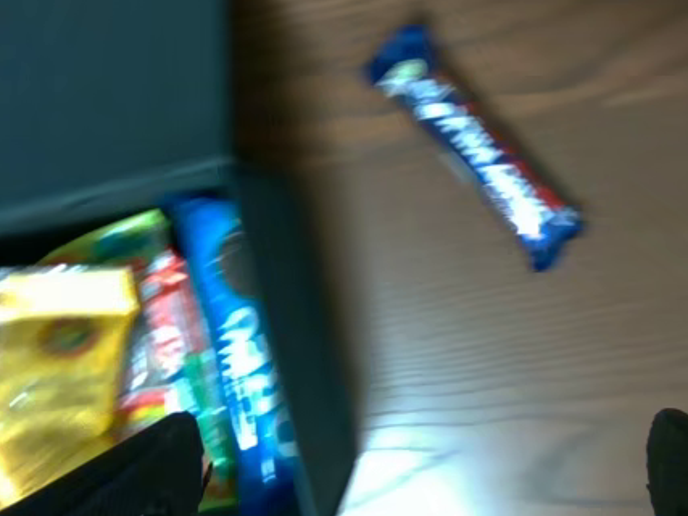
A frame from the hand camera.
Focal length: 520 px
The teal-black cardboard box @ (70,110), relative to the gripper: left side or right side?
Pretty sure it's left.
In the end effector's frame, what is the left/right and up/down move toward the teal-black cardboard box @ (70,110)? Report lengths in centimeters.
You'd move 16.4 centimeters left and 3.4 centimeters up.
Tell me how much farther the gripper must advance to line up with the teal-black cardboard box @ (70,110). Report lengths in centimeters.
Around 17.7 centimeters to go.
